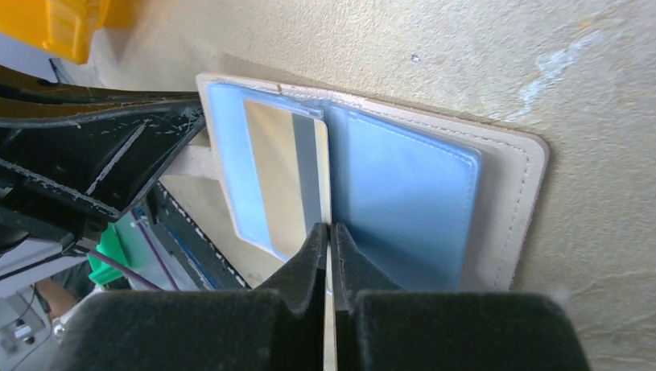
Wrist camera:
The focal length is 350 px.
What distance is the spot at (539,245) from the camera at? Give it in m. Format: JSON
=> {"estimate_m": 0.095}
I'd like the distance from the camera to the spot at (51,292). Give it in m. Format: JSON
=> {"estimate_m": 1.099}
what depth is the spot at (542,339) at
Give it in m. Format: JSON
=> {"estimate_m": 0.030}
